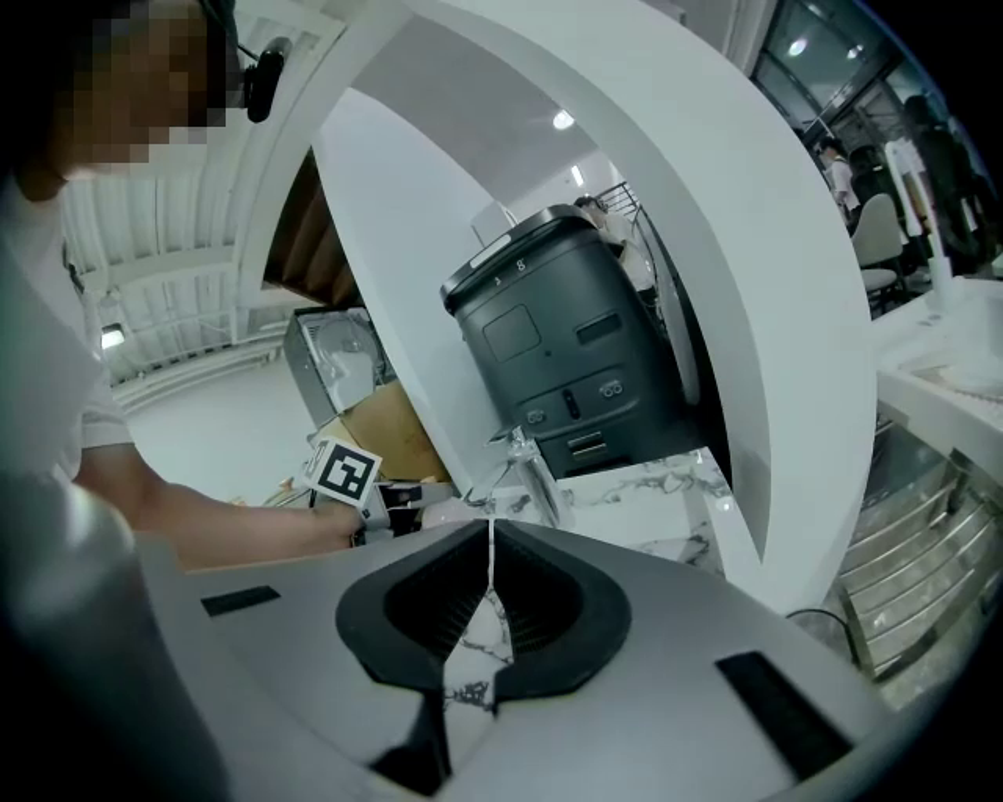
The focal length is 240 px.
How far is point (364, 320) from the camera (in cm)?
166.4
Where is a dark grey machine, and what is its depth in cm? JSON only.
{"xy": [575, 365], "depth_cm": 60.4}
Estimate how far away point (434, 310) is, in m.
0.958
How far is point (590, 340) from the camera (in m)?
0.572
